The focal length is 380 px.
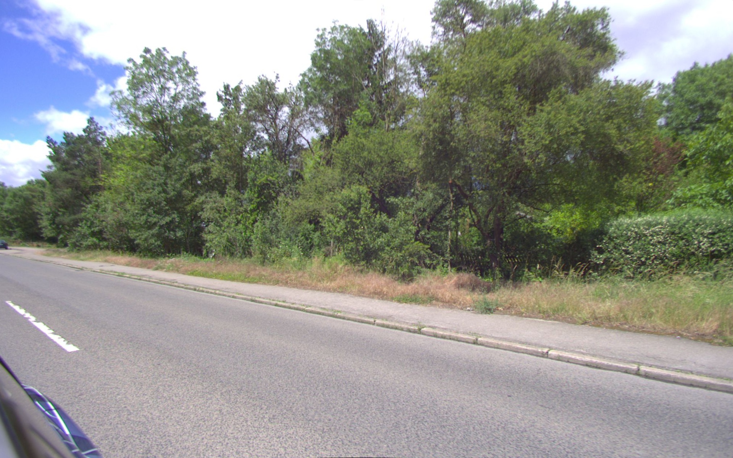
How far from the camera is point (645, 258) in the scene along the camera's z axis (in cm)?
897

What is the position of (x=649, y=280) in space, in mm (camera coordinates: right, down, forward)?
(5922, 1052, 7803)

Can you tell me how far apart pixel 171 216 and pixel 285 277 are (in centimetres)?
1431

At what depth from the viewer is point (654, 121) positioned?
1044cm

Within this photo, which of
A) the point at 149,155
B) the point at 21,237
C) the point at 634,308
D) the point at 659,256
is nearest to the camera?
the point at 634,308

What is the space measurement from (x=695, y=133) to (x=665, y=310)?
8418 millimetres

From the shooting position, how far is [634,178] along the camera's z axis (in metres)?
9.59

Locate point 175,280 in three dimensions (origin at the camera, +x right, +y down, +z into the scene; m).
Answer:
(-6.97, 1.93, 14.29)

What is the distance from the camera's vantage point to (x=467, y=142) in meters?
8.29

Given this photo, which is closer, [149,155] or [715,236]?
[715,236]

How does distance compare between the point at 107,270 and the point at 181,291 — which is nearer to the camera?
the point at 181,291

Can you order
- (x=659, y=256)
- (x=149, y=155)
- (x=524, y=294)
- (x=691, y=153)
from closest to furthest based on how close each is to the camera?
(x=524, y=294) < (x=659, y=256) < (x=691, y=153) < (x=149, y=155)

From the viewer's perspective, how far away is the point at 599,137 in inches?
336

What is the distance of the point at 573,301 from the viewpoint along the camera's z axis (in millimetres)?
7272

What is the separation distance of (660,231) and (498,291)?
3864 mm

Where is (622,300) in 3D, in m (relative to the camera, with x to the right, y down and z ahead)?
(4.86, 1.31, 7.07)

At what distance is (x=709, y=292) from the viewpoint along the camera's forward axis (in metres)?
6.94

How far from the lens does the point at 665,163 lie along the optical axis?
12049mm

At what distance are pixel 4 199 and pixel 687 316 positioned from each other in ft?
322

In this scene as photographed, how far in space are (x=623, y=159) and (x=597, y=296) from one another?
4436 millimetres

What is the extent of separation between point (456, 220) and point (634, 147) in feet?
24.4

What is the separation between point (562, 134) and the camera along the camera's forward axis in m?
8.22

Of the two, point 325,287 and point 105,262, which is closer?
point 325,287
